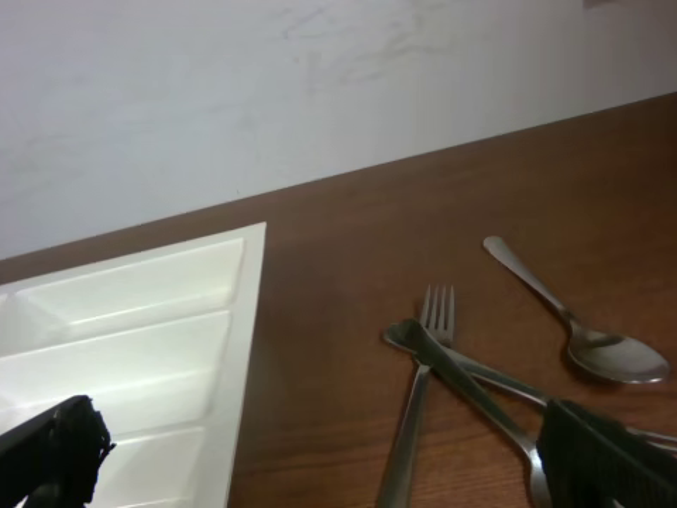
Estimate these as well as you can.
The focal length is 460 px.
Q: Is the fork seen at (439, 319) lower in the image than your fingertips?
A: No.
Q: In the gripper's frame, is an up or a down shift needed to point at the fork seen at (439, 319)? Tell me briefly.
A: It's down in the gripper's frame.
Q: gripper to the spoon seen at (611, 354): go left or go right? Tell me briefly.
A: I'd say right.
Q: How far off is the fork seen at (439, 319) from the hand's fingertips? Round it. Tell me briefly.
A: My estimate: 0.27 meters.
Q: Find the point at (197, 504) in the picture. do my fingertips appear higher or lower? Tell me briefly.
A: The fingertips are higher in the picture.
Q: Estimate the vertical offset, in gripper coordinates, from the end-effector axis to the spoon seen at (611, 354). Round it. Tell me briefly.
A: Move the gripper 0.10 meters down.
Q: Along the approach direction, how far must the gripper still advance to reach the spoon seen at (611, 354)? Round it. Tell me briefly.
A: About 0.16 meters.
